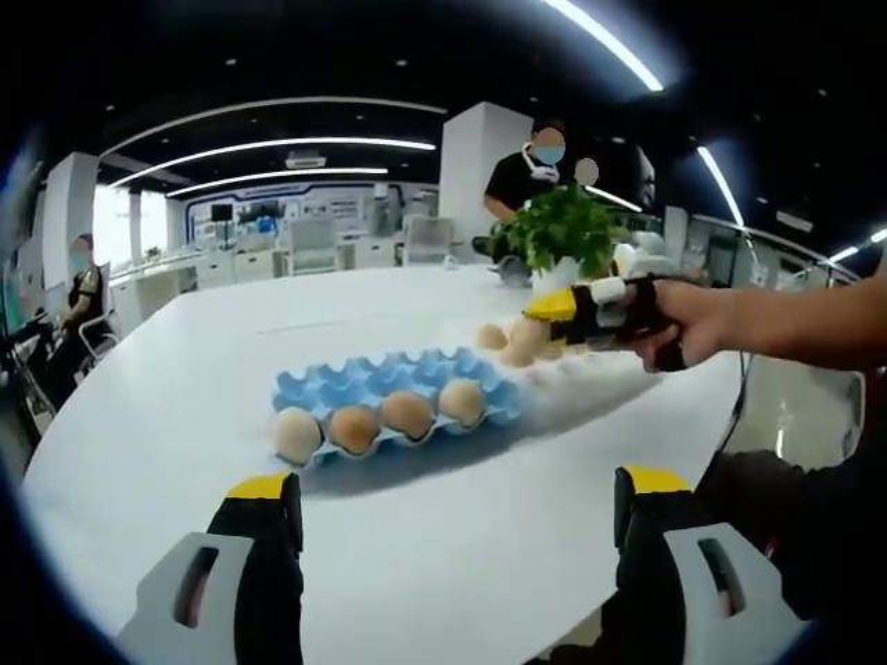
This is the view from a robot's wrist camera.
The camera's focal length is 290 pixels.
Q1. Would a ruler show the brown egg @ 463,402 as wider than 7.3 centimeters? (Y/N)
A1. N

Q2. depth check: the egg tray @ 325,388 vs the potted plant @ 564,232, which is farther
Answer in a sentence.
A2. From the camera's viewpoint, the farther of the egg tray @ 325,388 and the potted plant @ 564,232 is the potted plant.

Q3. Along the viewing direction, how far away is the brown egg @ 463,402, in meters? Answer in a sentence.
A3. Along the camera's viewing axis, the brown egg @ 463,402 is 0.240 meters out.

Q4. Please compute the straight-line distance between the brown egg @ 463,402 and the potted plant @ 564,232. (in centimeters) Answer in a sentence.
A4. The Euclidean distance from the brown egg @ 463,402 to the potted plant @ 564,232 measures 62.2 centimeters.

